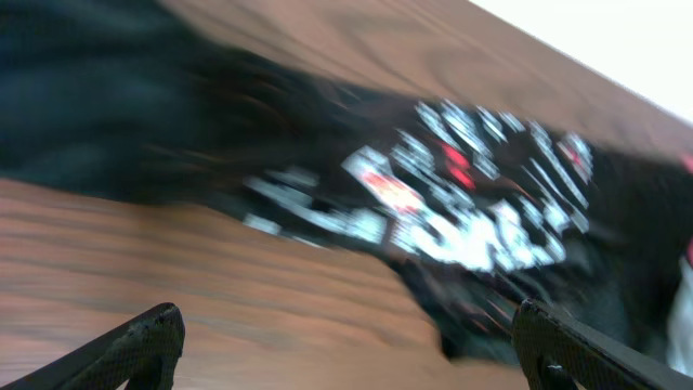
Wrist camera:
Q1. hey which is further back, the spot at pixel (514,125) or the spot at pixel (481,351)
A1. the spot at pixel (514,125)

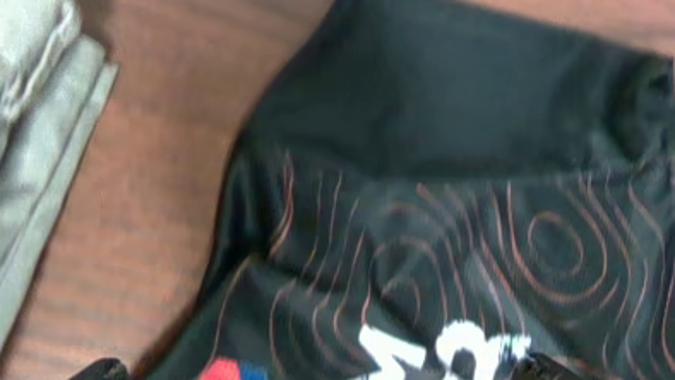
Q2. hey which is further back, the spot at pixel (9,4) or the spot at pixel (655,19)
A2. the spot at pixel (655,19)

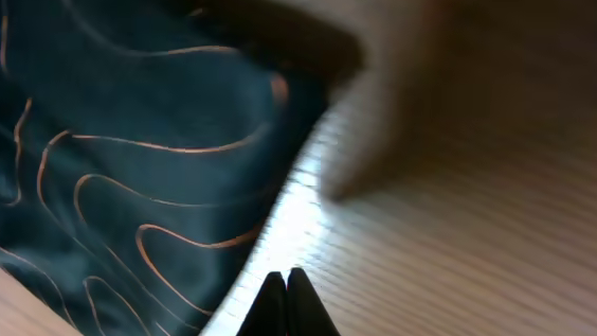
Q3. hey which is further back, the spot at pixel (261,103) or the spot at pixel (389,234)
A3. the spot at pixel (389,234)

